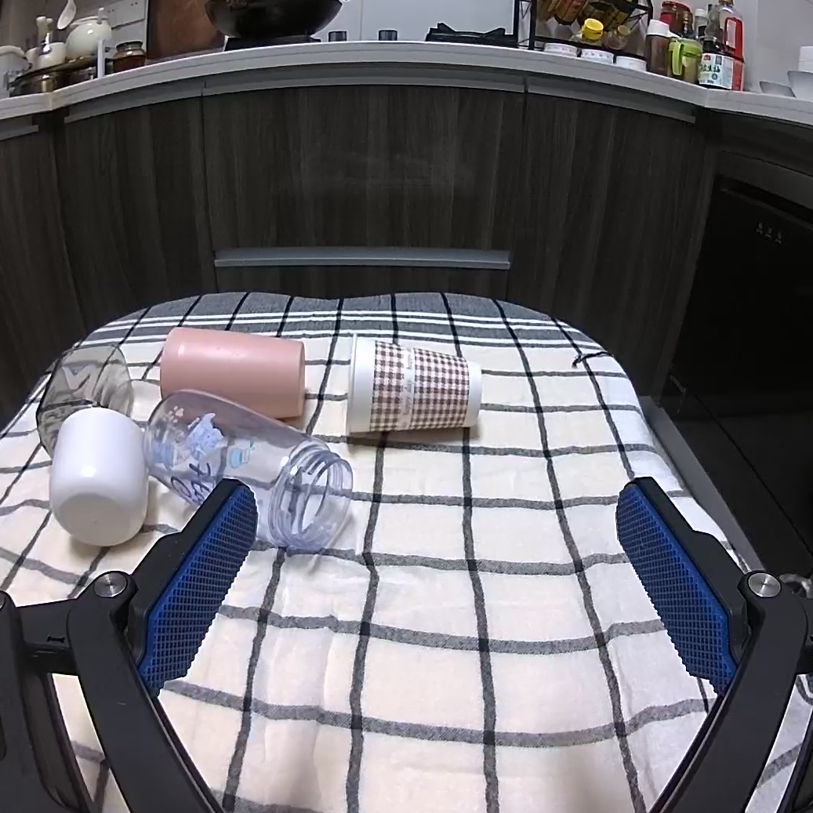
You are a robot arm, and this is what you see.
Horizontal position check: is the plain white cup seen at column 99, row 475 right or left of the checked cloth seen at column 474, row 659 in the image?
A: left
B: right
A
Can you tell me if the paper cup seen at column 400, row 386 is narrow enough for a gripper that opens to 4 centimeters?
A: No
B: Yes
A
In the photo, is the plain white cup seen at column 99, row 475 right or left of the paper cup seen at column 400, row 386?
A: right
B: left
B
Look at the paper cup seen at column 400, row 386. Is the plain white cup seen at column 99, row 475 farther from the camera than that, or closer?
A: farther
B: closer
B
